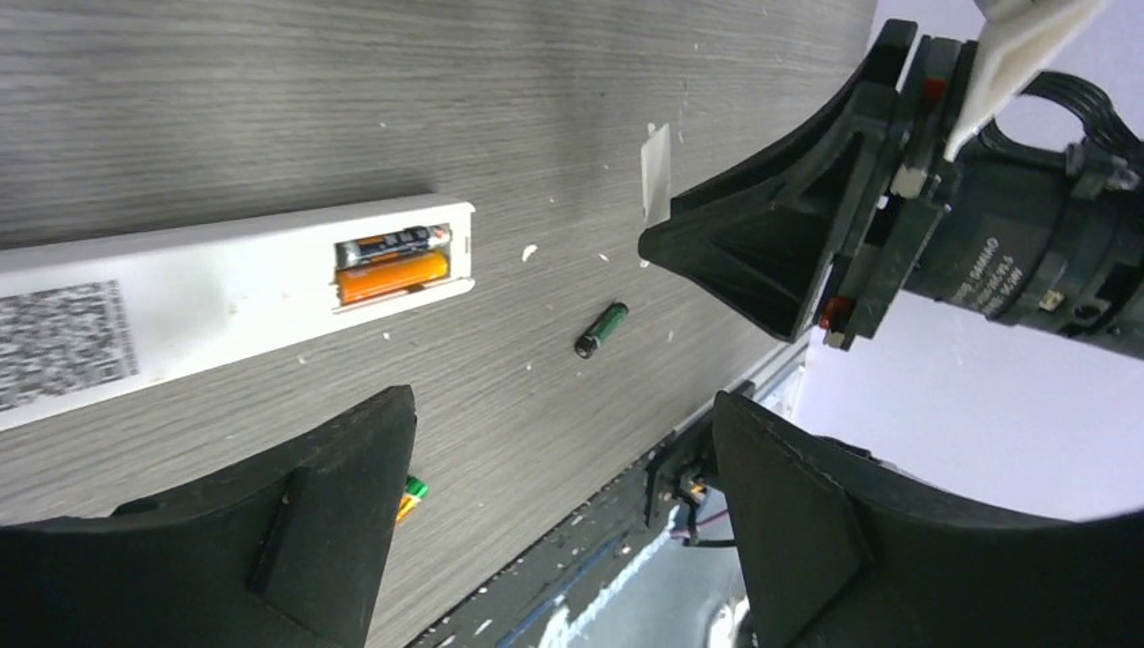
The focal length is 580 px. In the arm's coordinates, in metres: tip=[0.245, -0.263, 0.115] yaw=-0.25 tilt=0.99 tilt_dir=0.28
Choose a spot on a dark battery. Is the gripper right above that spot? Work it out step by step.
Dark battery: pixel (391, 245)
Where the gripper would land: (368, 317)
Error right in the image ≈ 0.013 m
Error up in the image ≈ 0.022 m
Image right, in the arm's axes = (cos(yaw), sin(yaw)) = (cos(-0.25), sin(-0.25)) = (0.969, -0.247)
Image up, in the arm's axes = (-sin(yaw), cos(yaw)) = (0.247, 0.969)
Move = error right * image right + error up * image up = 0.013 * (0.969, -0.247) + 0.022 * (0.247, 0.969) = (0.018, 0.018) m
New position = tip + move = (0.245, -0.263) + (0.018, 0.018) = (0.263, -0.245) m
Distance to move = sqrt(0.018^2 + 0.018^2) = 0.025 m
Lined up (within 0.02 m)? 0.025 >= 0.02, so no
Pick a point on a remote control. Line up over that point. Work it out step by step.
Remote control: pixel (230, 290)
Where the gripper would land: (368, 317)
Error right in the image ≈ -0.040 m
Error up in the image ≈ 0.023 m
Image right, in the arm's axes = (cos(yaw), sin(yaw)) = (cos(-0.25), sin(-0.25)) = (0.969, -0.247)
Image up, in the arm's axes = (-sin(yaw), cos(yaw)) = (0.247, 0.969)
Move = error right * image right + error up * image up = -0.040 * (0.969, -0.247) + 0.023 * (0.247, 0.969) = (-0.033, 0.032) m
New position = tip + move = (0.245, -0.263) + (-0.033, 0.032) = (0.212, -0.231) m
Distance to move = sqrt((-0.033)^2 + 0.032^2) = 0.046 m
Lined up before moving (within 0.02 m)? 0.046 >= 0.02, so no
